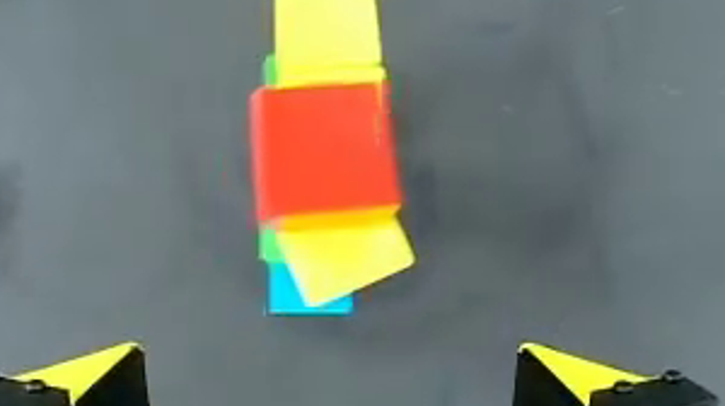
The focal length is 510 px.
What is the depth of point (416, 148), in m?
0.233
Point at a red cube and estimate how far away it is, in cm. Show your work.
Pixel: (327, 151)
Opposite edges: (252, 157), (389, 141)
Size in the image = √((389 - 252)² + (157 - 141)²) = 138 px
Real size ≈ 3.0 cm
Depth = focal length × real size / size in the image = 510 × 3.0 / 138 = 11.1 cm
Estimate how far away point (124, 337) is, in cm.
21.0
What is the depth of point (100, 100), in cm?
23.7
